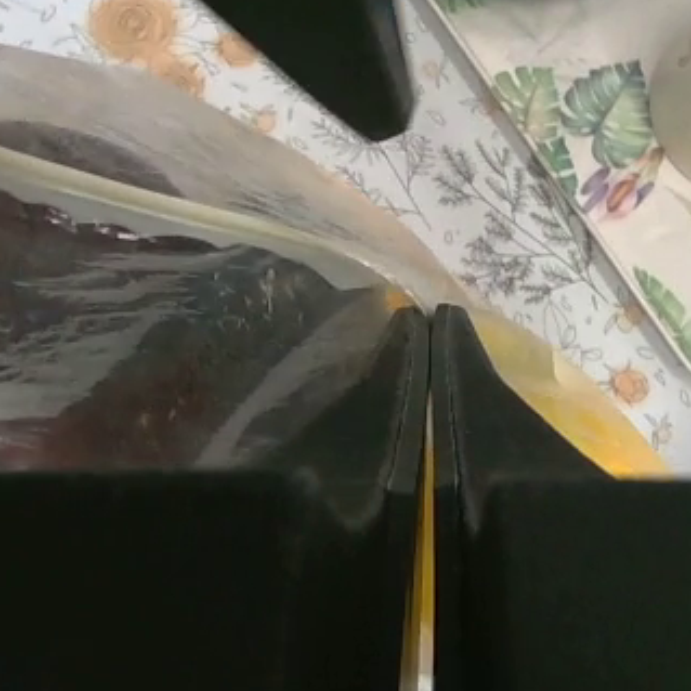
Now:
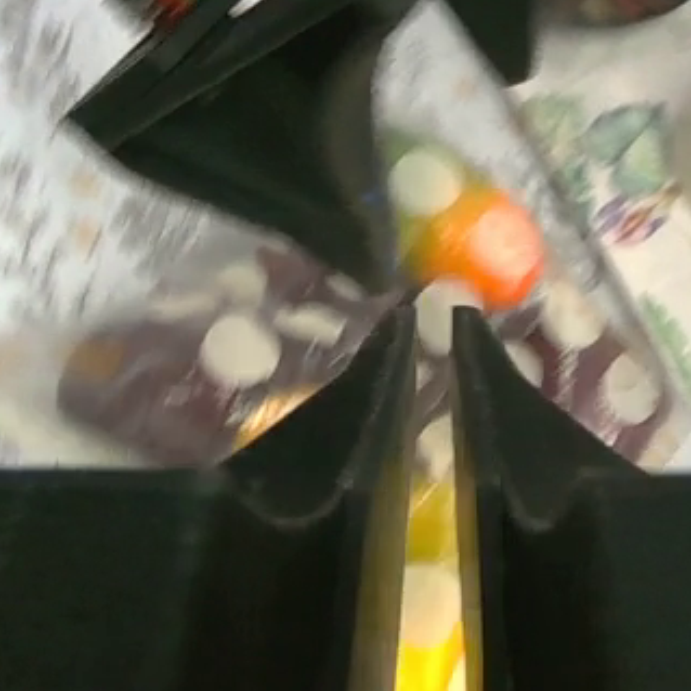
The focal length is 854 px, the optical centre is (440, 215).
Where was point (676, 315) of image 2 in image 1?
[672, 284]
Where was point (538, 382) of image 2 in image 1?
on the gripper
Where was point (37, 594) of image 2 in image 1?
on the gripper
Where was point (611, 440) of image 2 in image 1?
on the gripper
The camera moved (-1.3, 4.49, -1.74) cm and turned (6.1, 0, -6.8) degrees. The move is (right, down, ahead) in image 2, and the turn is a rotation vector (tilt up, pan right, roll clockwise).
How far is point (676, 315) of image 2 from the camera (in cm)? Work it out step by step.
Match in image 1: (672, 284)
Lens distortion: small
Corrected for the turn = (672, 284) rotated by (-6.1, 0, 6.8) degrees = (660, 404)
Shift in y = 404 - 315 = 89 px
Pixels from centre = 404 - 215 = 189 px
Depth = (focal length * move down - pixels from centre * move ahead) / shift = (854 * 4.49 - 189 * (-1.74)) / 89 = (3834.46 - (-328.86)) / 89 = 4163.32 / 89 = 46.8 cm
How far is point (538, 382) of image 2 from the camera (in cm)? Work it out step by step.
Match in image 1: it moves with the camera, so can't triangulate
Depth by eye ≈ 10.5 cm
